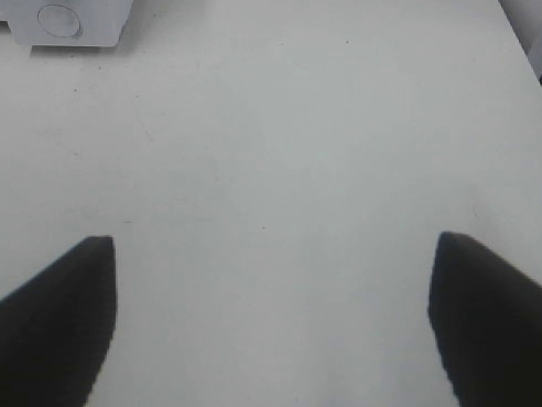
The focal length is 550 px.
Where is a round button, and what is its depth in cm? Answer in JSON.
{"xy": [60, 20], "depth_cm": 48.9}
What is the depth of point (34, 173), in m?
0.433
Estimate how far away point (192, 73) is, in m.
0.515
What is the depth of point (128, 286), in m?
0.372
